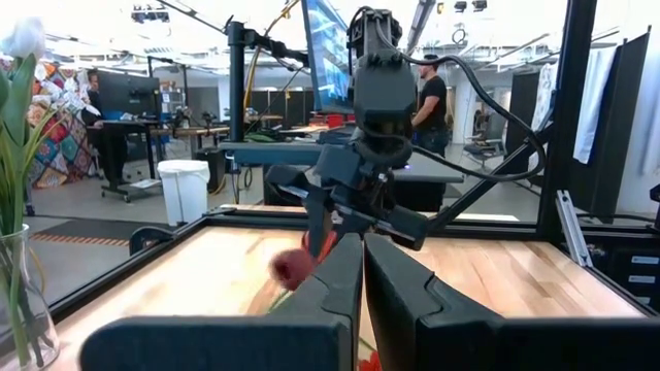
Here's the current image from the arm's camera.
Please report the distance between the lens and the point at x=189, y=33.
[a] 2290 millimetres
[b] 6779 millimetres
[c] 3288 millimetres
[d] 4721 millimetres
[d] 4721 millimetres
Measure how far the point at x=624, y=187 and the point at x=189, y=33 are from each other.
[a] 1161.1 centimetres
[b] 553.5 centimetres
[b] 553.5 centimetres
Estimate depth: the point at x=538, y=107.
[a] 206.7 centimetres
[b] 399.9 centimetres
[b] 399.9 centimetres
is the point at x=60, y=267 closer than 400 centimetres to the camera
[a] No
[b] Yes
[b] Yes
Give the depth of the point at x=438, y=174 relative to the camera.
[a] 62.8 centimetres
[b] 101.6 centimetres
[b] 101.6 centimetres
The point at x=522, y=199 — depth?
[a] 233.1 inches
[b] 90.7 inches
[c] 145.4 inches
[c] 145.4 inches
